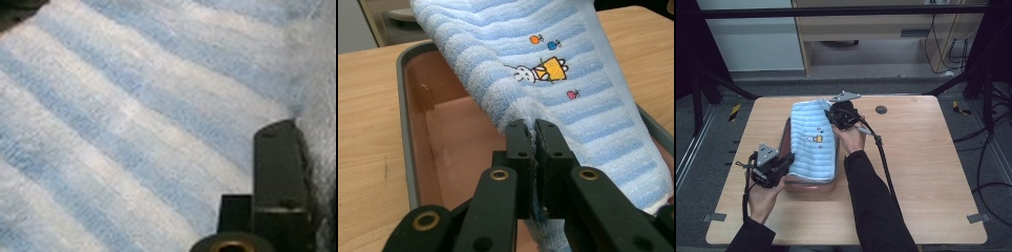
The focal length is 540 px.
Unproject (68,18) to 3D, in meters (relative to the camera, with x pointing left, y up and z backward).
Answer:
(0.031, 0.035, -0.184)

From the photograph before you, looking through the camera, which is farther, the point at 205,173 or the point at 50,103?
the point at 50,103

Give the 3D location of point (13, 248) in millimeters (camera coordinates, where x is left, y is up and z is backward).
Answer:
(38, -31, -144)

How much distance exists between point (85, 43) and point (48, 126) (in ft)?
0.100

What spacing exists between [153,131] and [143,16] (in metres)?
0.046

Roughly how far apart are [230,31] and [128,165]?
0.055 m

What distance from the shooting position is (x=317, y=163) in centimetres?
9.3

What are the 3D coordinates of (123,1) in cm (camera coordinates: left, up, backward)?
(1.4, 4.2, -18.8)

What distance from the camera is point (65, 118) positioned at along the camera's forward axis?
16.7 centimetres

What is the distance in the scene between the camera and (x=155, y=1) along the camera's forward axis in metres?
0.187

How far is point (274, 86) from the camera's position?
15.5 cm

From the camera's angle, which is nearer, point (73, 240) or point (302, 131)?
point (302, 131)

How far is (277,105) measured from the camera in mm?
150

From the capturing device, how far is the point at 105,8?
18.7 cm

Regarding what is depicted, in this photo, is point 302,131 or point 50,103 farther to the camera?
point 50,103

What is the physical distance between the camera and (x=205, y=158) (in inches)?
5.73

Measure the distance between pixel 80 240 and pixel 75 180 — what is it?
0.020 m

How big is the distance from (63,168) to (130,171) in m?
0.020

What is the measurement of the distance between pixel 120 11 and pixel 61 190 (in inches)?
2.61

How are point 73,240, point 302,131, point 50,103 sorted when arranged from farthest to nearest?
point 50,103
point 73,240
point 302,131

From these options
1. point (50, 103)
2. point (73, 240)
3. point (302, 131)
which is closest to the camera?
point (302, 131)

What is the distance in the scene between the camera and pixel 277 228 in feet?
0.249

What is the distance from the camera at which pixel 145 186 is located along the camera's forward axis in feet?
0.476
